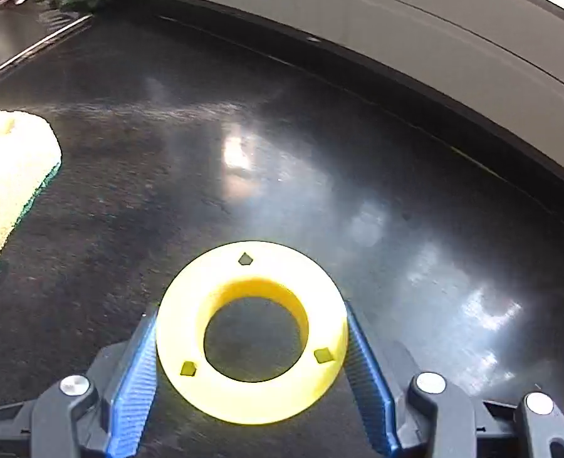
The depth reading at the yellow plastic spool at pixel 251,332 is 25 cm.
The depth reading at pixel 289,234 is 29 cm.
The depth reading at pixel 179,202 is 30 cm.
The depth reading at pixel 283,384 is 10 cm.
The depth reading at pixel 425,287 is 26 cm.
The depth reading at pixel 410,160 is 33 cm.
